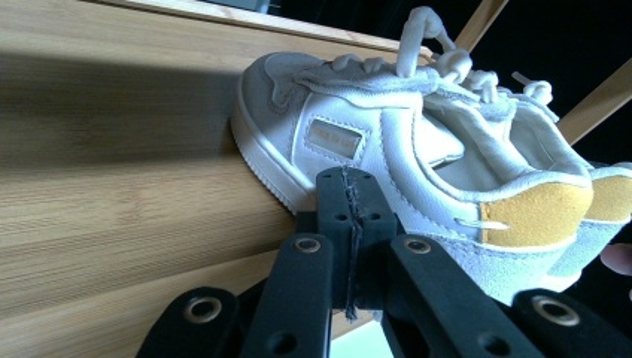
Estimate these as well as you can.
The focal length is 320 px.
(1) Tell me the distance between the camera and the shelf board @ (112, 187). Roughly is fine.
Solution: 5 inches
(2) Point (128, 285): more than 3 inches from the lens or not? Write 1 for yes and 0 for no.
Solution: 1
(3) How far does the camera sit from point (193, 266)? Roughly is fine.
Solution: 4 inches
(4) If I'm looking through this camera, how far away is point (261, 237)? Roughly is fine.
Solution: 5 inches
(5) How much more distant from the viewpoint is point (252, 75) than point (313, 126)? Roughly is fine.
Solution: 1 inch
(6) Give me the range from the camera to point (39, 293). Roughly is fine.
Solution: 3 inches
